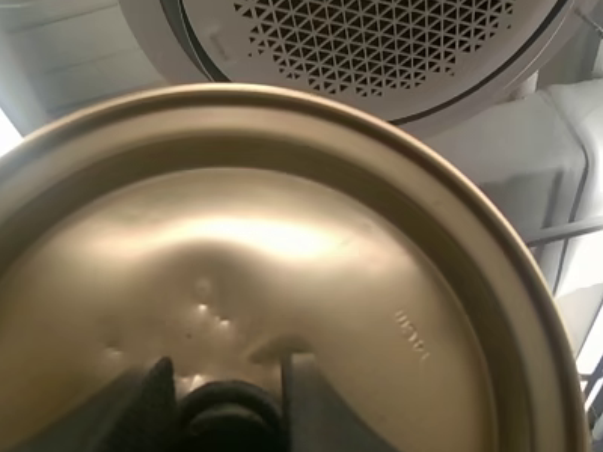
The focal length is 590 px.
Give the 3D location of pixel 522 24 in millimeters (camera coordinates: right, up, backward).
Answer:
(442, 404, -1184)

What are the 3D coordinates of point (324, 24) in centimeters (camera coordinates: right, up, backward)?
(4.3, 37.5, -110.0)

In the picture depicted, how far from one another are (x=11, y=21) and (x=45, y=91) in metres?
0.295

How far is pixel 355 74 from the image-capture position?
1211mm

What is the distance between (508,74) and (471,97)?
91mm

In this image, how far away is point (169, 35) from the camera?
1.102 metres

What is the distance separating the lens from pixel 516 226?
201.8cm

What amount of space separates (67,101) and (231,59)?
1.351 m

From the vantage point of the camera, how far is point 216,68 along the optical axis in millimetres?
1154

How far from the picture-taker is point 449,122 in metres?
1.386

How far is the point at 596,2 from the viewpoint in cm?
121.6

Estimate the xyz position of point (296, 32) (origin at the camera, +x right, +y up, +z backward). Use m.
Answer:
(-0.010, 0.363, -1.106)

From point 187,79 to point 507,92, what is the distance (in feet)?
2.338

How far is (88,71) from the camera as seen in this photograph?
2.156 m

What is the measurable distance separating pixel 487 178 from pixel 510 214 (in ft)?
0.781

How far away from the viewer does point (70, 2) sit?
76.27 inches

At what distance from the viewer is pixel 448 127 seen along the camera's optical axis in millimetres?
1398
